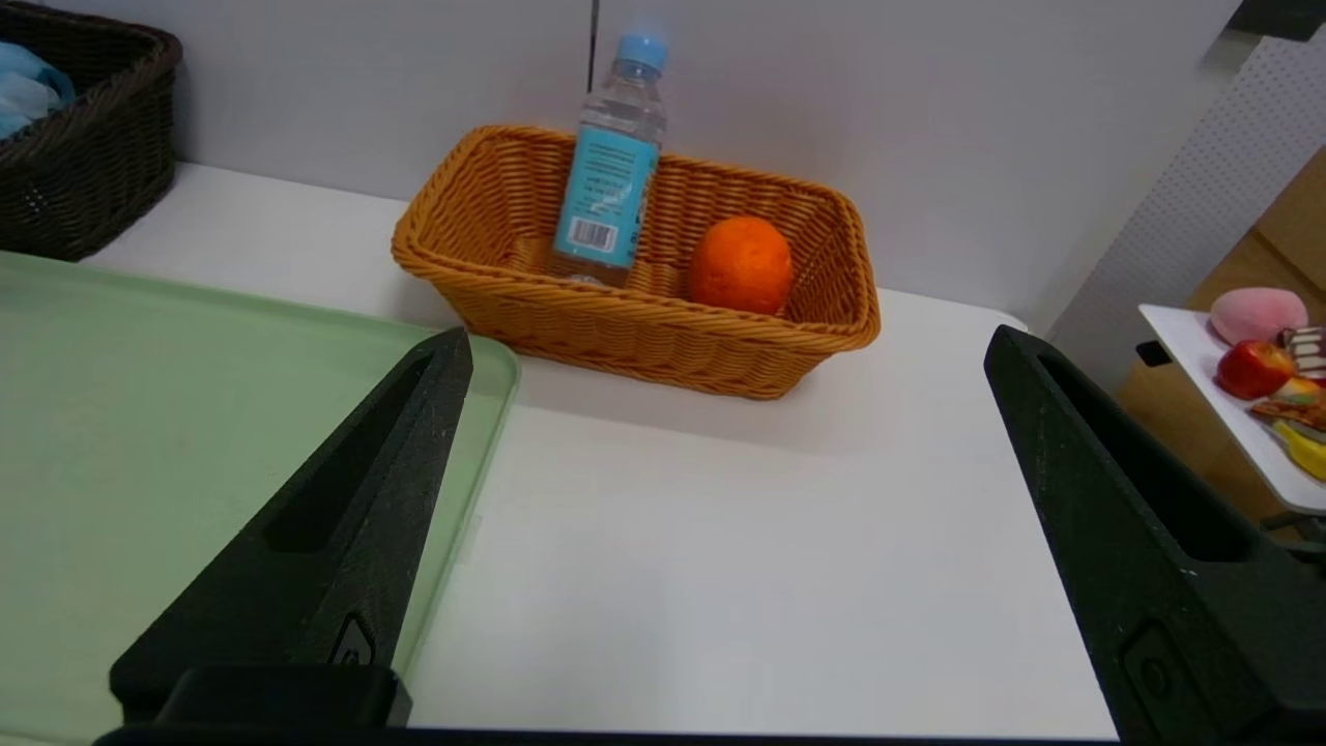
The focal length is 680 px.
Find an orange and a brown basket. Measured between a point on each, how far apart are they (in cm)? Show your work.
Orange: pixel (743, 255), depth ~ 45.0 cm
Brown basket: pixel (477, 229), depth ~ 49.0 cm
Difference across the image ~ 19.1 cm
Depth difference = 49.0 - 45.0 = 4.0 cm
Distance = sqrt(difference across the image**2 + depth difference**2) = sqrt(19.1**2 + 4.0**2) = 19.5 cm
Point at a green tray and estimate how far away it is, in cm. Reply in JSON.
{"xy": [181, 386], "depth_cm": 39.5}
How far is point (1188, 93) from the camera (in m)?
0.474
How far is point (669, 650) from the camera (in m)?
0.330
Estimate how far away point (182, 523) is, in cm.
33.4
